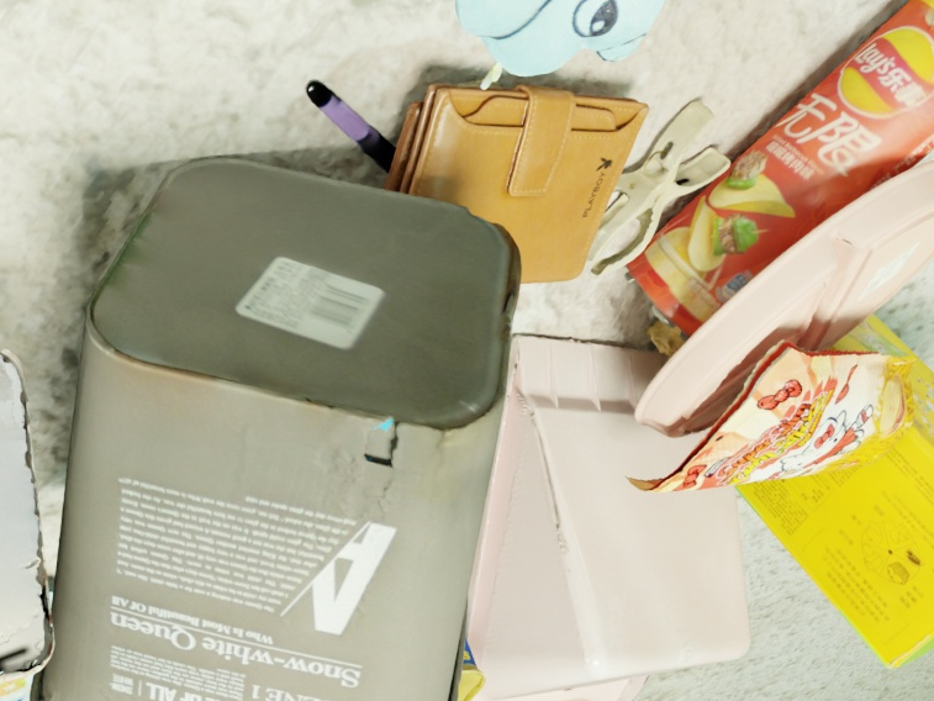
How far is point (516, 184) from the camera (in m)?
0.534
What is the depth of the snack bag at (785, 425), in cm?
69.3
